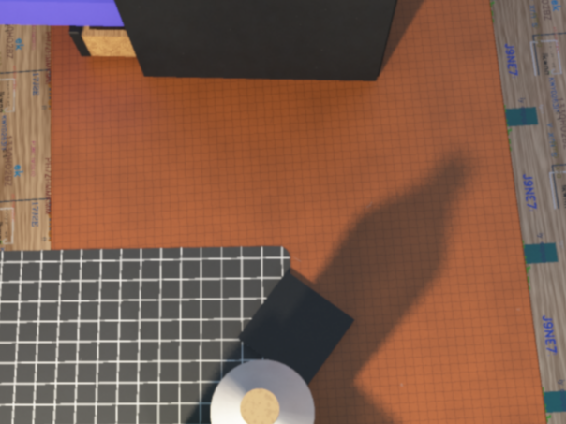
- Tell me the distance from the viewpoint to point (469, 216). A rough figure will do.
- 1032 mm
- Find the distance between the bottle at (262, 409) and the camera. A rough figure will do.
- 673 mm
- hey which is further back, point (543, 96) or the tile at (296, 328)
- point (543, 96)
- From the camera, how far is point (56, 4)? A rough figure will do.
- 946 mm
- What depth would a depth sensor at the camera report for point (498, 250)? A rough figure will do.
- 1022 mm
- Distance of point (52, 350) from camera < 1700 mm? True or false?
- true
